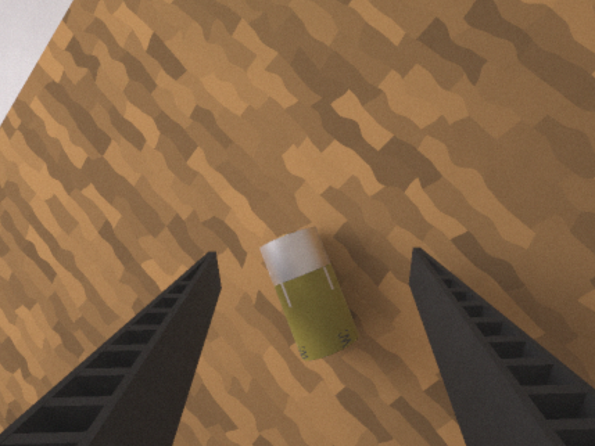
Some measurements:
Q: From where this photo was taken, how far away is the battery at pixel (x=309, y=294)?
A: ~14.1 cm
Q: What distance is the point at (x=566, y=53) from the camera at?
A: ~13.0 cm
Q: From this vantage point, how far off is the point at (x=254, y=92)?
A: ~17.5 cm
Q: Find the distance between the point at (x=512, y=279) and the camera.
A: ~13.7 cm
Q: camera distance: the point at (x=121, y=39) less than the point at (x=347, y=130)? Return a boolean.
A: false
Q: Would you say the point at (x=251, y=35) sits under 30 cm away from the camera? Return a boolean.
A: true
